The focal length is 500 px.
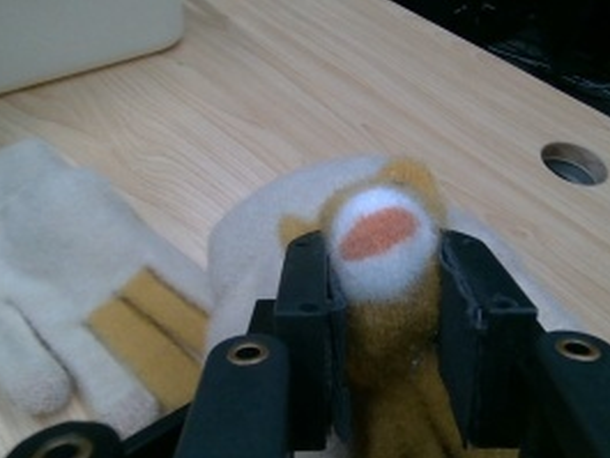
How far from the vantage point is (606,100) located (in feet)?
5.39

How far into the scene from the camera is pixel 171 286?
244mm

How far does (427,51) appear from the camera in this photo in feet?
1.48

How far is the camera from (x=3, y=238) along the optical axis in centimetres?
26.0

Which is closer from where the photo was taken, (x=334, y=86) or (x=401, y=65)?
(x=334, y=86)

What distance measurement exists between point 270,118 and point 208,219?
0.11 metres

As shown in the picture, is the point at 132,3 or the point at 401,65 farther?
the point at 401,65

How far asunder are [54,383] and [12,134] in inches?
7.56

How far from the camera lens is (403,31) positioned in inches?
18.77

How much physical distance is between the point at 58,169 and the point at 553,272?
0.935 ft

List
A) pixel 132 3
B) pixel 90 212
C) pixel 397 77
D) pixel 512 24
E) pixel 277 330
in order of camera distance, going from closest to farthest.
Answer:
pixel 277 330
pixel 90 212
pixel 132 3
pixel 397 77
pixel 512 24

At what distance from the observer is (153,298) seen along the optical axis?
239 mm

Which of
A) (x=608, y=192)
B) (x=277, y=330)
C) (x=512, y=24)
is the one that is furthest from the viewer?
(x=512, y=24)

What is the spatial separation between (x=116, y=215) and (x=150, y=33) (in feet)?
0.66

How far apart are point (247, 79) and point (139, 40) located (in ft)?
0.28

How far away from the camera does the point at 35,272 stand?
0.811 feet

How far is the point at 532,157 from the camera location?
35.6cm

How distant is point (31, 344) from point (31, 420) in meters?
0.03

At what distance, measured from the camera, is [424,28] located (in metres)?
0.48

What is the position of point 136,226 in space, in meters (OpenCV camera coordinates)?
(-0.085, -0.001, 0.260)

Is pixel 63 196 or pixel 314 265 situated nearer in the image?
pixel 314 265

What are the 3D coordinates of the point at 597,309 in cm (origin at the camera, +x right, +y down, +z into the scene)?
(16.4, 4.5, 26.8)

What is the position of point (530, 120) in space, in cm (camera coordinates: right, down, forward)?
(18.0, -8.6, 38.8)
